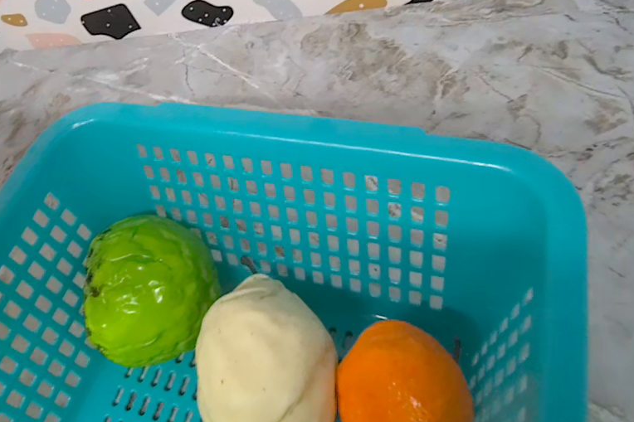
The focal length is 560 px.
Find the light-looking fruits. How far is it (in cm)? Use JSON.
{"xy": [265, 371], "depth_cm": 23.5}
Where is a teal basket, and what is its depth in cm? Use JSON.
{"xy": [338, 138], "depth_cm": 25.3}
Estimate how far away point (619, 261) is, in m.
0.295
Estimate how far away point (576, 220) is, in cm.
20.2
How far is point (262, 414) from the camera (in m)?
0.230
